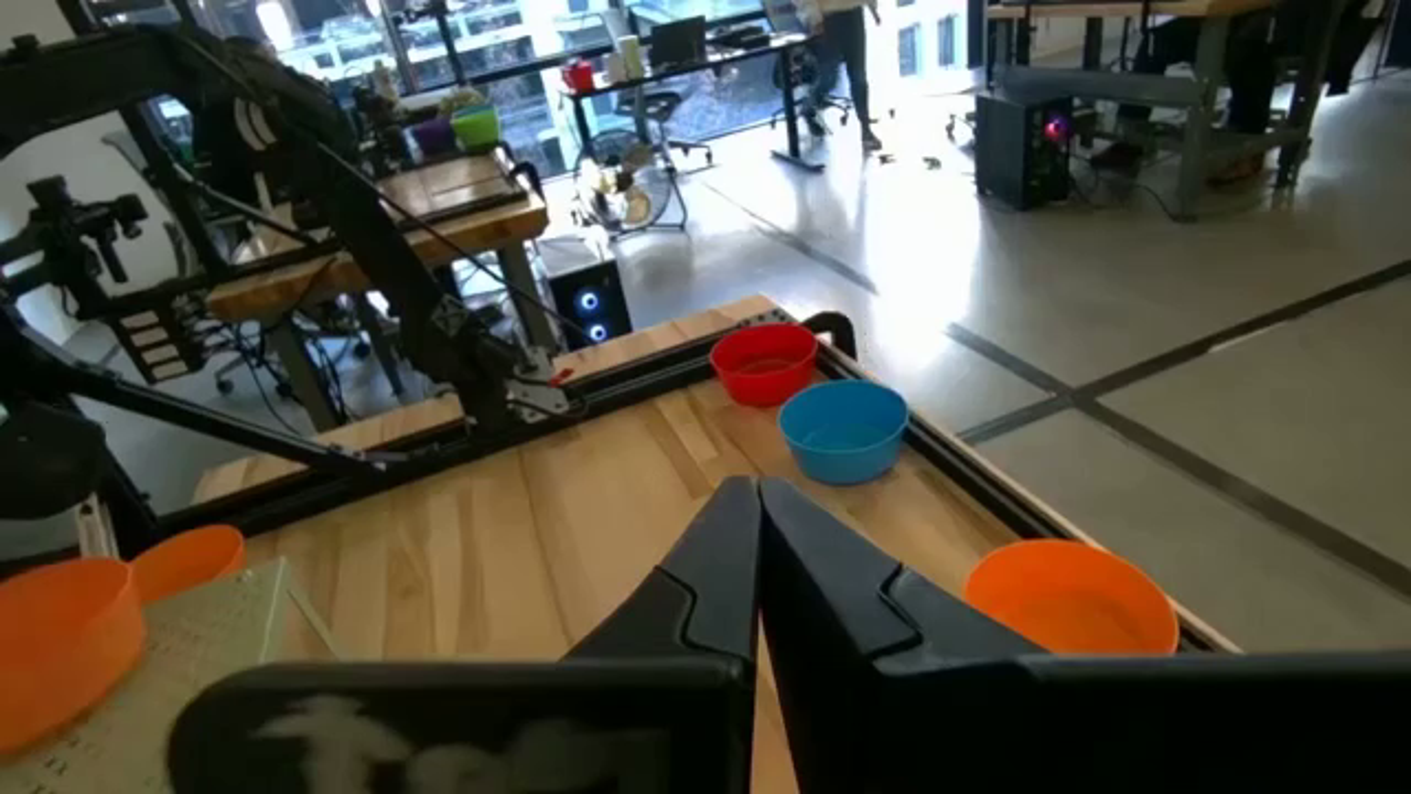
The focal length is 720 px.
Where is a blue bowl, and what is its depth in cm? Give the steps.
Location: (845, 417)
Edges: (783, 432), (902, 432)
Size in pixels = 902 − 783 = 119 px
Real size ≈ 10.9 cm
Distance = focal length × real size / size in pixels = 720 × 10.9 / 119 = 65.9 cm
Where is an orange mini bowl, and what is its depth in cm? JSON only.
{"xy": [1054, 587], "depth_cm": 48.8}
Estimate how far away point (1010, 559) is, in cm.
48.6
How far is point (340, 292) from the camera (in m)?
1.625
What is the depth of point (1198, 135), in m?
2.958
